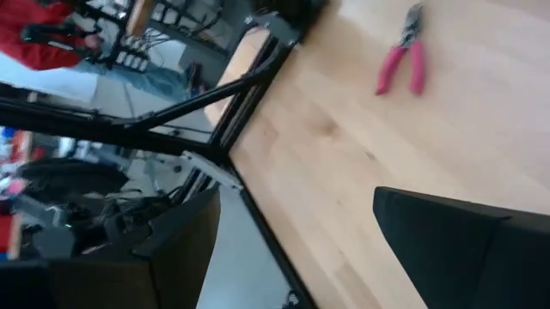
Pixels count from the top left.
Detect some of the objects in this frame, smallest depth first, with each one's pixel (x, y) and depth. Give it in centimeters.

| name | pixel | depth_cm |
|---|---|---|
| pink handled pliers | [410, 40] | 39.2 |
| black metal frame | [247, 91] | 63.8 |
| black office chair | [53, 178] | 204.8 |

